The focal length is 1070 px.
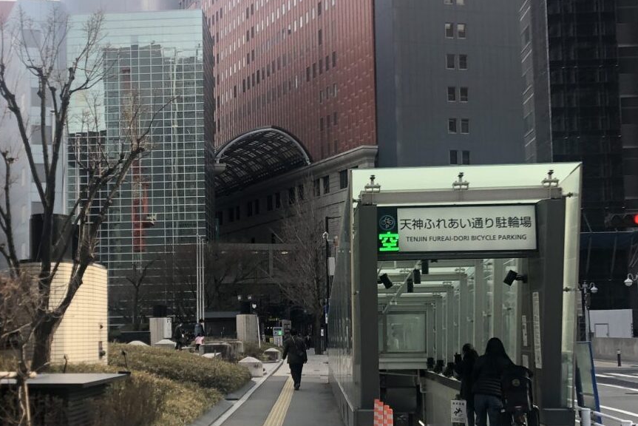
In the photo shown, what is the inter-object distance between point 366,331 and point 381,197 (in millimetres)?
2034

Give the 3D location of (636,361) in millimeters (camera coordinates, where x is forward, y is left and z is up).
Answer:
(55661, -16559, -7741)

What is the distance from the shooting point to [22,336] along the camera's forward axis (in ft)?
41.2

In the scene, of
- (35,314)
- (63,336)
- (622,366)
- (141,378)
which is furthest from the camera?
(622,366)

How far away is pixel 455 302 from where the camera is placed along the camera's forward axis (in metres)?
25.9

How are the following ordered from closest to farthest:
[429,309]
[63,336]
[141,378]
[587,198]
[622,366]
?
[141,378] < [63,336] < [429,309] < [622,366] < [587,198]

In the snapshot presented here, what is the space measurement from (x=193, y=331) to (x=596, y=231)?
1105 inches

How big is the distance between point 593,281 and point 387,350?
45898 mm

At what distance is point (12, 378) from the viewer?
517 inches

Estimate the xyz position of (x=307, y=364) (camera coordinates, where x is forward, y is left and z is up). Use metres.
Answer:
(57.80, 0.63, -8.12)

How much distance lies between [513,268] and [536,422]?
296cm

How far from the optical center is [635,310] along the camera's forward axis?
74.1 m

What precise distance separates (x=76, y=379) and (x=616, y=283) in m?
66.4

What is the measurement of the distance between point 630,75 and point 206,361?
50.9m

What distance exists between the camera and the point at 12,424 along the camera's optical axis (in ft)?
40.0

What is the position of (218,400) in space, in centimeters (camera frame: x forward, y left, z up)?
(2498, 232, -434)

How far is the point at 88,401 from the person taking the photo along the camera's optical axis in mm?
13517

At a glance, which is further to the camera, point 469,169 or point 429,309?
point 429,309

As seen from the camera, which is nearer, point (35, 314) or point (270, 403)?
point (35, 314)

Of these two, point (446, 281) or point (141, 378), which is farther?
point (446, 281)

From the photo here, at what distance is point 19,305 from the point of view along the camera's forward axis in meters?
12.5

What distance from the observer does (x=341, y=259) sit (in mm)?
23090

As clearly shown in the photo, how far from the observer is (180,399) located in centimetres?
2083
